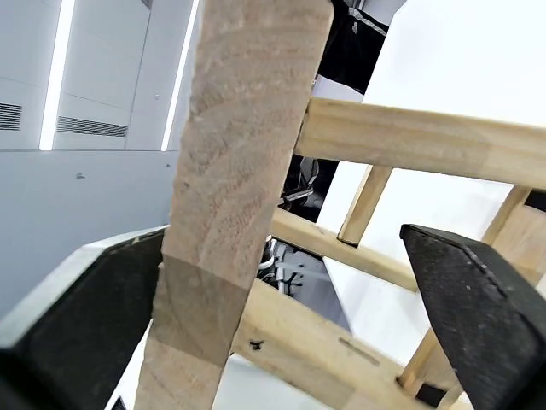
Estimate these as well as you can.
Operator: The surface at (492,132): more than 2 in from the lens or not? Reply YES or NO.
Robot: YES
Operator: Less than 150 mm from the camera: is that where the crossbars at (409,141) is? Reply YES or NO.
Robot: YES
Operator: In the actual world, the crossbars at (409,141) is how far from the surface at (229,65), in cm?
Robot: 5.5 cm
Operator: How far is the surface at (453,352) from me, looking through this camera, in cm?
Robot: 6.9 cm
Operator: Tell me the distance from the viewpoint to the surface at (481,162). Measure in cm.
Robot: 8.2 cm
